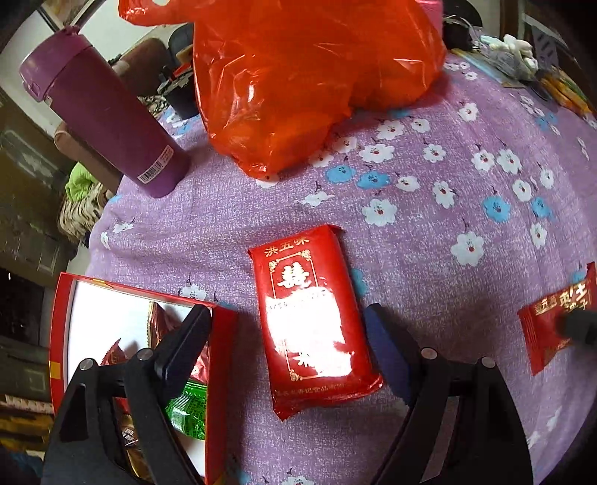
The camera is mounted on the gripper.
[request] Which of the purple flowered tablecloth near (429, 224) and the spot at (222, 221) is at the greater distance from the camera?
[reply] The spot at (222, 221), it's more distant.
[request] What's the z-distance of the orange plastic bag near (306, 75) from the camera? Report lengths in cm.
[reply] Roughly 12.3 centimetres from the viewpoint.
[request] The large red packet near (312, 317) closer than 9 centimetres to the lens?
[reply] Nope.
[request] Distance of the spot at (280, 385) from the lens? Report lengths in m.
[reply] The camera is 0.102 metres from the spot at (280, 385).
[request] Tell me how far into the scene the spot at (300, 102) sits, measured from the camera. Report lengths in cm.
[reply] Close to 13.6 centimetres.
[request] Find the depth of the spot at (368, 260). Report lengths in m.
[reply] It's 0.129 metres away.
